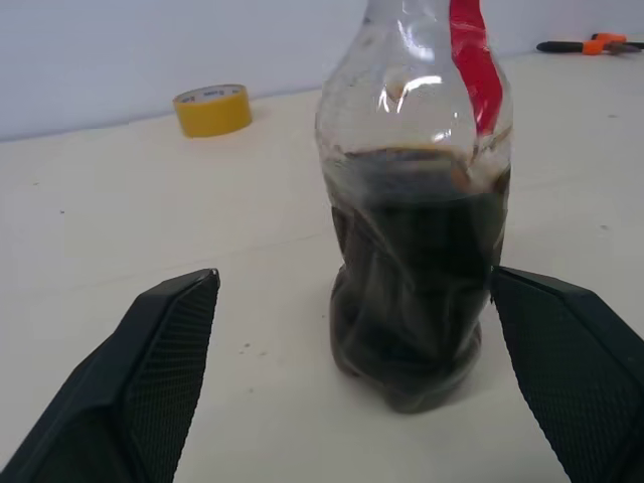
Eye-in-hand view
(1) Of the spot at pixel <509, 269> and the spot at pixel <160, 369>, which has the smaller depth?
Solution: spot at pixel <160, 369>
(2) Of the spot at pixel <115, 346> and the spot at pixel <415, 277>, which has the smaller depth?
Solution: spot at pixel <115, 346>
(3) Of the upright bottle near <419, 202> and the spot at pixel <578, 323>, which has the smaller depth?
Solution: spot at pixel <578, 323>
(4) Of the spot at pixel <620, 427> and the spot at pixel <443, 42>, which has the smaller depth?
Solution: spot at pixel <620, 427>
